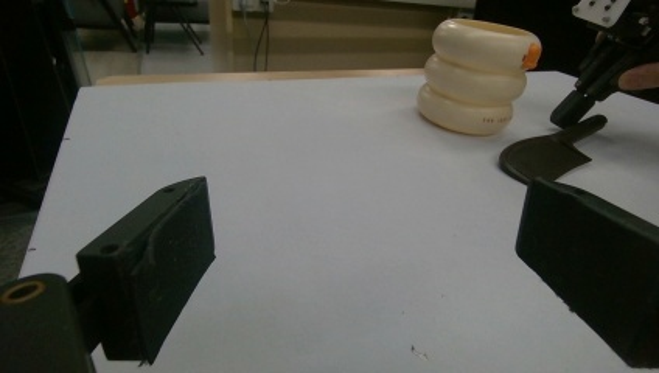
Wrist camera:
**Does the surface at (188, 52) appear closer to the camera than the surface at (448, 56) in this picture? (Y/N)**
N.

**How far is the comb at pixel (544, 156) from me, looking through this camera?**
312 mm.

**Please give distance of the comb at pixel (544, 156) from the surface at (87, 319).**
356 mm.

